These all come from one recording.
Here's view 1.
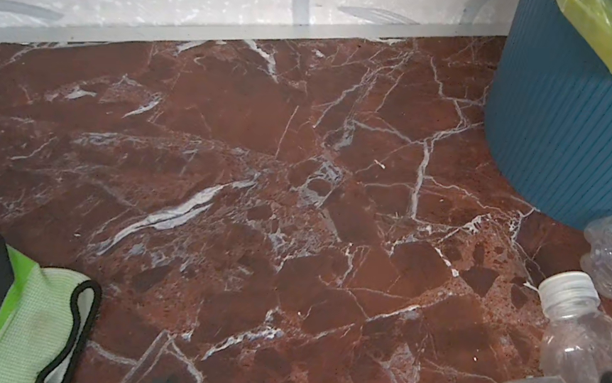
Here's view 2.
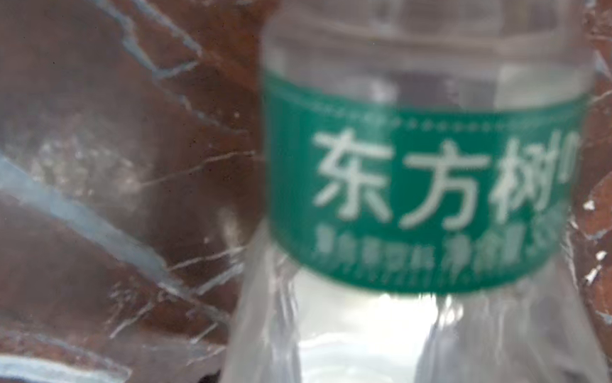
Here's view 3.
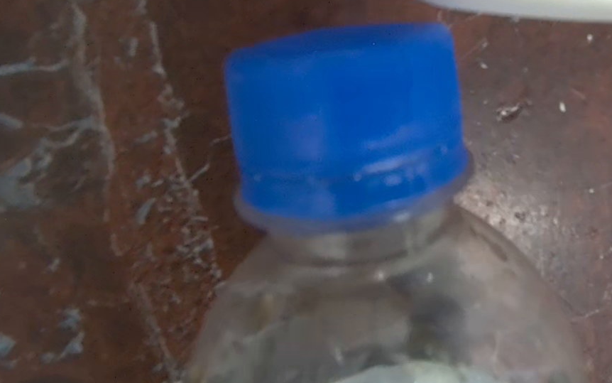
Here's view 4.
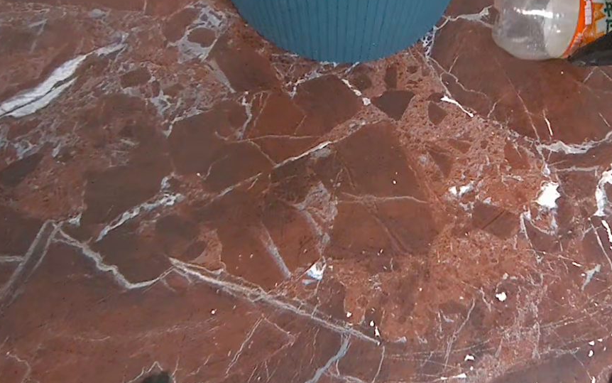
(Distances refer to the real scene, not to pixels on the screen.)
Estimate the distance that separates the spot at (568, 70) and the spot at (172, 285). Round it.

33 centimetres

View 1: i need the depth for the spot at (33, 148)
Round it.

44 centimetres

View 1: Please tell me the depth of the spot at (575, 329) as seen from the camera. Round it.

31 centimetres

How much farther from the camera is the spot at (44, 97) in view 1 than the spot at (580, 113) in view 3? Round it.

37 centimetres

